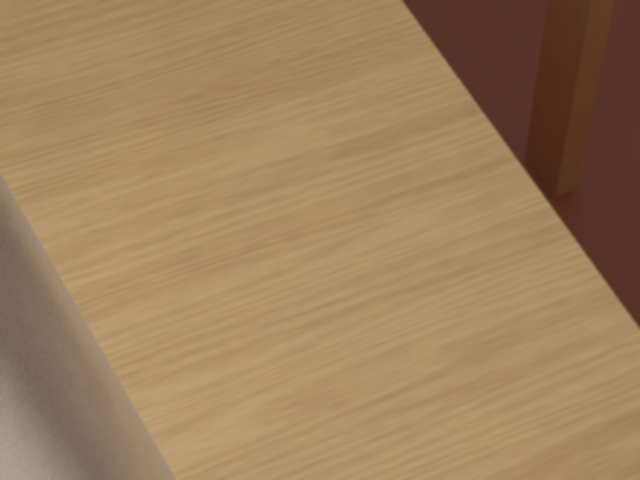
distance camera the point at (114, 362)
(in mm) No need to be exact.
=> 796
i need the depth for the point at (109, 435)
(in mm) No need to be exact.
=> 382
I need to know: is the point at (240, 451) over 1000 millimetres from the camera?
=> nope
